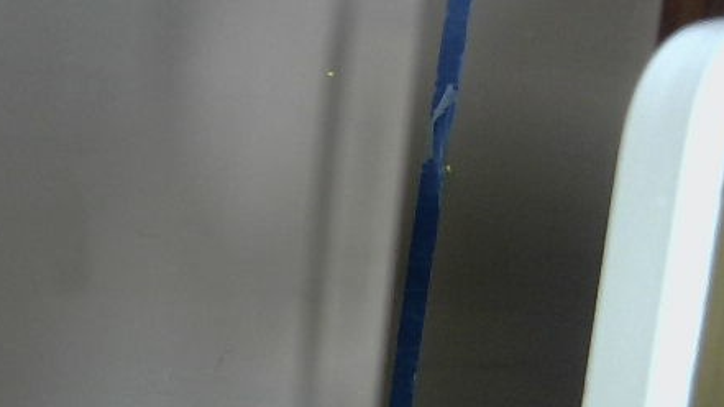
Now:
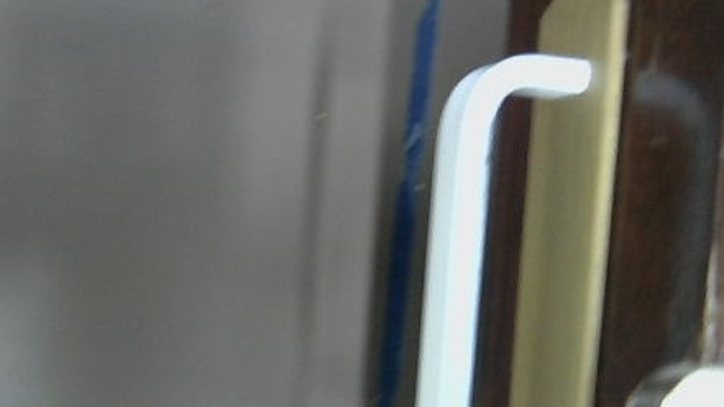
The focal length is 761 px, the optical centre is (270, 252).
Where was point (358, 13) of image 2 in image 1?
out of view
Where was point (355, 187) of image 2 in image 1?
[372, 168]
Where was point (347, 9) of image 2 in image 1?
out of view
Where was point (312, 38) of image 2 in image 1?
out of view
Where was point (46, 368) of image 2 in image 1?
out of view
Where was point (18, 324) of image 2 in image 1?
out of view
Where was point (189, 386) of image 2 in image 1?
out of view
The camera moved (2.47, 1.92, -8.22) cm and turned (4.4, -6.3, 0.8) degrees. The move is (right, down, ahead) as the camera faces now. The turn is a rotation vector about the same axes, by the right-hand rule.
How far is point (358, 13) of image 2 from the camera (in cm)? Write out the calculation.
Same point in image 1: out of view, so can't triangulate
Depth by eye ~ 32.9 cm
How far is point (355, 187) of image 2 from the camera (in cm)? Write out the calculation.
Same point in image 1: (372, 168)
Lens distortion: small
With the camera's turn undone = (372, 168) rotated by (-4.4, 6.3, -0.8) degrees = (457, 224)
Parallax in x = 457 - 355 = 102 px
Pixels from centre = 457 - 270 = 187 px
Depth = (focal length * move right - pixels from centre * move ahead) / parallax = (761 * 2.47 - 187 * (-8.22)) / 102 = (1879.67 - (-1537.14)) / 102 = 3416.81 / 102 = 33.5 cm
